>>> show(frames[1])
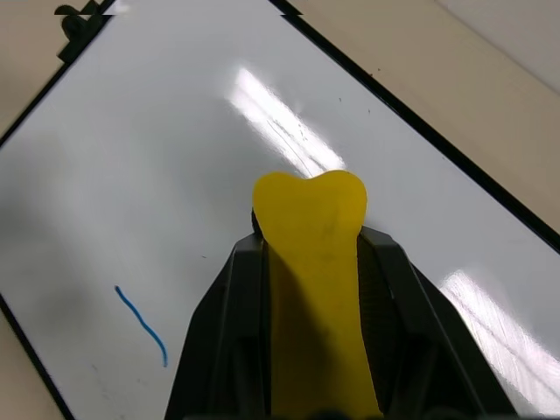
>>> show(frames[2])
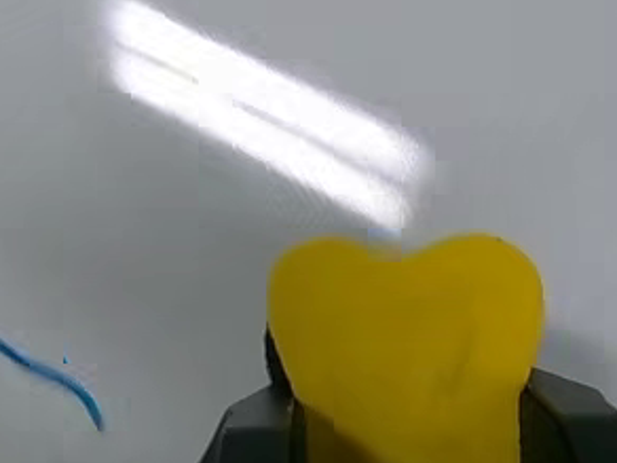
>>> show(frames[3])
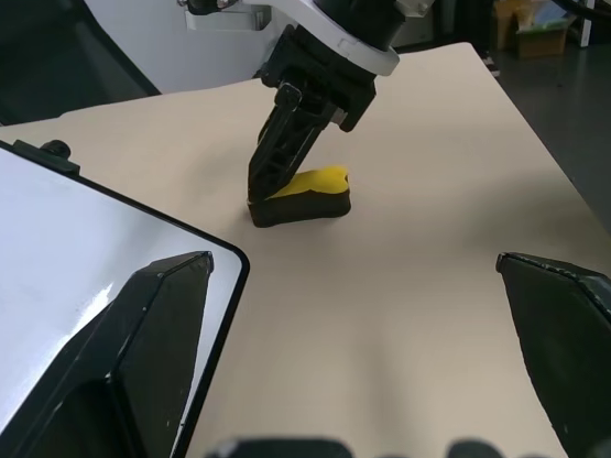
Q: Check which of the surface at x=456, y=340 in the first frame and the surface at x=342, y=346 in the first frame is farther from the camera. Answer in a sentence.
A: Checking the surface at x=456, y=340 in the first frame against the surface at x=342, y=346 in the first frame, the farther from the camera turns out to be the surface at x=342, y=346 in the first frame.
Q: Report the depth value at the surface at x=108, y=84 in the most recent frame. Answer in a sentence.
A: From the lens, the surface at x=108, y=84 in the most recent frame is about 888 millimetres away.
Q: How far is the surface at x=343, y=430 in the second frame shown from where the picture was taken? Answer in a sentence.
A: Measured from the camera, the surface at x=343, y=430 in the second frame shown is 91 millimetres away.
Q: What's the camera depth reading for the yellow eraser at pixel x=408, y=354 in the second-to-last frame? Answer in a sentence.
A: The z-distance from the camera to the yellow eraser at pixel x=408, y=354 in the second-to-last frame is 92 millimetres.
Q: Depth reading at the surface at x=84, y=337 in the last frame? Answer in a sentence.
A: The distance between the camera and the surface at x=84, y=337 in the last frame comes out to 63 millimetres.
